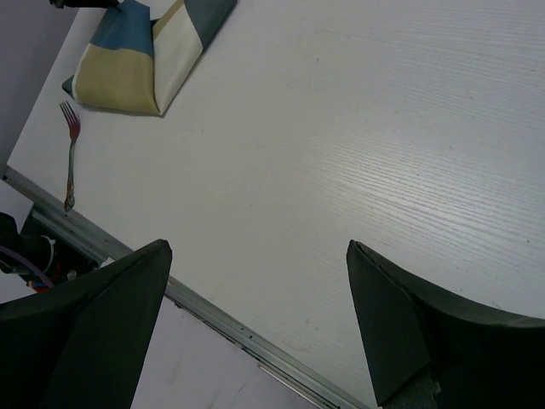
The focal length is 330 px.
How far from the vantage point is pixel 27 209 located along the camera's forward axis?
2.027 ft

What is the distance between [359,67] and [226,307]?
13.17 inches

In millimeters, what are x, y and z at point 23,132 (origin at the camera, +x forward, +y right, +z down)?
(688, -521, -161)

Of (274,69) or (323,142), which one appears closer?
(323,142)

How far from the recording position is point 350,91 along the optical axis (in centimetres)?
39.9

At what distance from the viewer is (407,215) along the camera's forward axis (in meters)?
0.346

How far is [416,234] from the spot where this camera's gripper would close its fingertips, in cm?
24.4

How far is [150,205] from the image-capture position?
49.8 centimetres

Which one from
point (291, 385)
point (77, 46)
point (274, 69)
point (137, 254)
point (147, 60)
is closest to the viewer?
point (137, 254)

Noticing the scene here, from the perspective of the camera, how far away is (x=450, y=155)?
340 millimetres

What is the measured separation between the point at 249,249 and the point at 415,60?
0.293m

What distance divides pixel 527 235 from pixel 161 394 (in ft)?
1.472

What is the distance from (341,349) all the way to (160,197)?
32.4 cm

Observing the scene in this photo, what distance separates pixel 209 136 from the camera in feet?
1.563

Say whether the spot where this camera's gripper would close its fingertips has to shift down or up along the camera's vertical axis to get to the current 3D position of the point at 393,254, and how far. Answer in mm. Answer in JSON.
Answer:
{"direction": "down", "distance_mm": 30}

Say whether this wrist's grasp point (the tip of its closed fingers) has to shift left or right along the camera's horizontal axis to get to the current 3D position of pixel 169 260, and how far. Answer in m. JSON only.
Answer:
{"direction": "left", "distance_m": 0.040}

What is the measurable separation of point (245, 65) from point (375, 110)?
0.203 metres

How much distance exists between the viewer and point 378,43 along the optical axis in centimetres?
39.6

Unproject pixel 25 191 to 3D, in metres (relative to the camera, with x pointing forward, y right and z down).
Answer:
(0.641, -0.480, -0.036)

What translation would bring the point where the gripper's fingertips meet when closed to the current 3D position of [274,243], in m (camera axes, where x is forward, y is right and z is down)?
(0.253, 0.009, 0.024)

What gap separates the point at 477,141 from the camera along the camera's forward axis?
33.2 cm

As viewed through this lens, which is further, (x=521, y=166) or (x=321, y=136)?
(x=321, y=136)

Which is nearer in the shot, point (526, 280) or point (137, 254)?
point (137, 254)

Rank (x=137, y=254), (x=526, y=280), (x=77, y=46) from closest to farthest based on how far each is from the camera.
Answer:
(x=137, y=254) → (x=526, y=280) → (x=77, y=46)

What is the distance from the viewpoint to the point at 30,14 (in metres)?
0.669

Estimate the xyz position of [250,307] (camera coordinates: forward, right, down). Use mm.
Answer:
(400, -26, 117)
